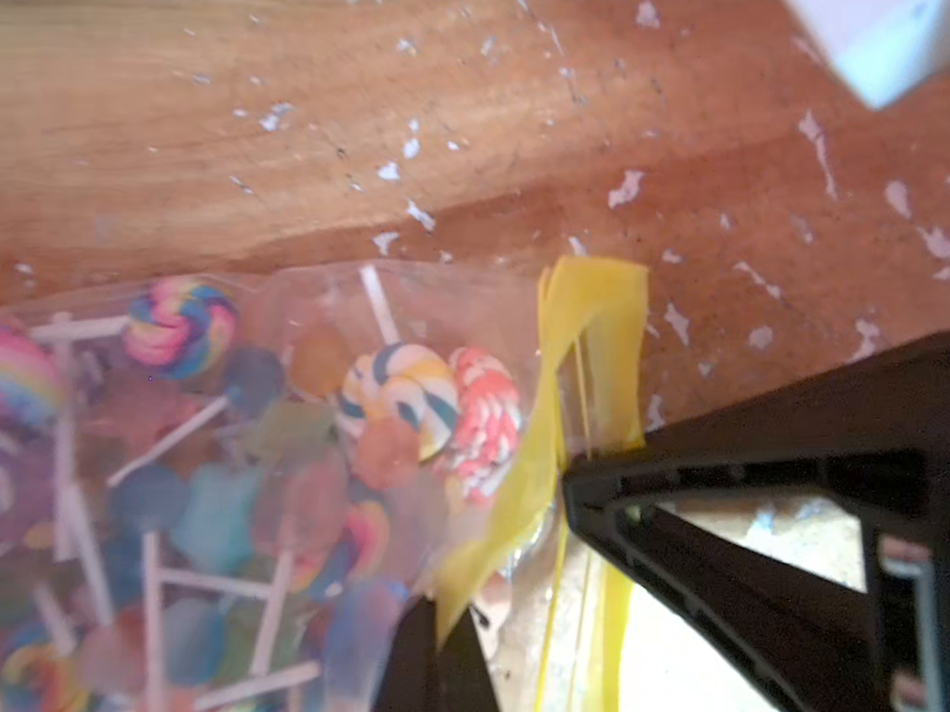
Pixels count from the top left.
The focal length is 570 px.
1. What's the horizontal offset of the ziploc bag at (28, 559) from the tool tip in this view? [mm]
84mm left
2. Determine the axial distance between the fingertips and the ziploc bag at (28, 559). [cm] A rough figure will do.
2cm
